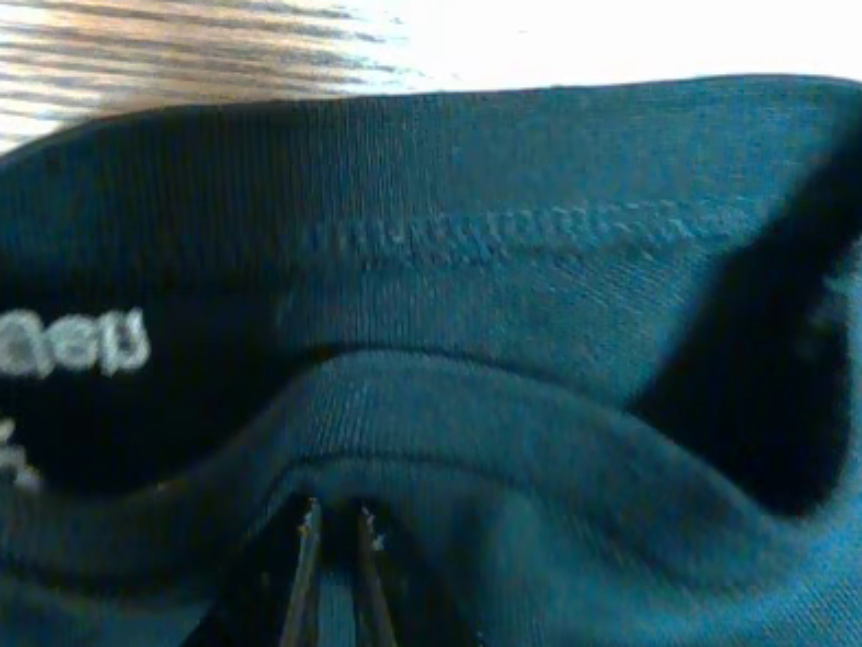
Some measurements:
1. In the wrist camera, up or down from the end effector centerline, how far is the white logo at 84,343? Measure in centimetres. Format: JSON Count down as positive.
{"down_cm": -2.3}
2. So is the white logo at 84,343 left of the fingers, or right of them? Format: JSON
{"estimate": "left"}
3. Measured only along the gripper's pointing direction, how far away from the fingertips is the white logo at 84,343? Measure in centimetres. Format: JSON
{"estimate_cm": 1.0}
